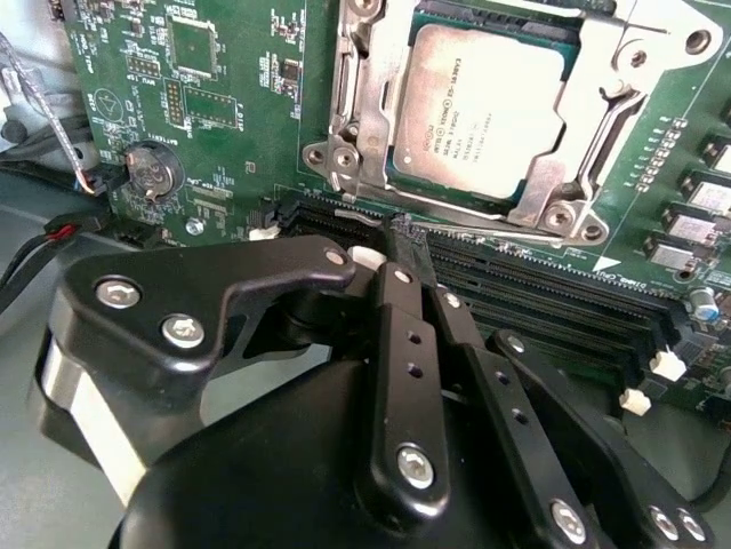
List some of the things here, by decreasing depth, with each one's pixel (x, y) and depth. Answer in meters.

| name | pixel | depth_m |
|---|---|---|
| black cable | [65, 181] | 0.222 |
| black cable | [23, 151] | 0.212 |
| black cable | [70, 124] | 0.196 |
| black cable | [34, 243] | 0.179 |
| black cable | [26, 272] | 0.170 |
| green motherboard | [238, 90] | 0.150 |
| metal CPU socket bracket | [623, 56] | 0.108 |

